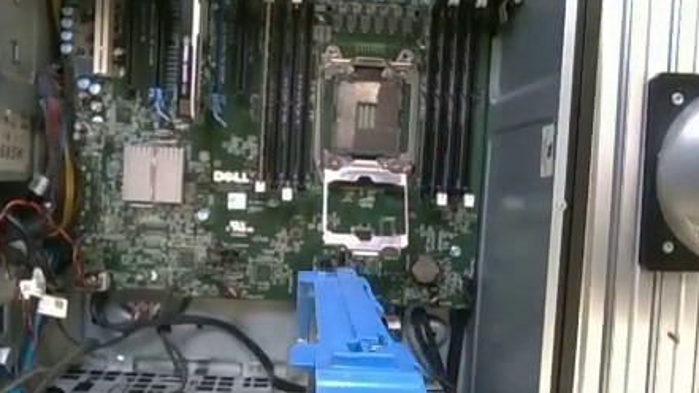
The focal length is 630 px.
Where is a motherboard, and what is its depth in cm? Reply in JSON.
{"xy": [276, 76], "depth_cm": 47.7}
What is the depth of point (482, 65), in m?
0.483
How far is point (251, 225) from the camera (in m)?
0.487
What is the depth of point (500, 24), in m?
0.476
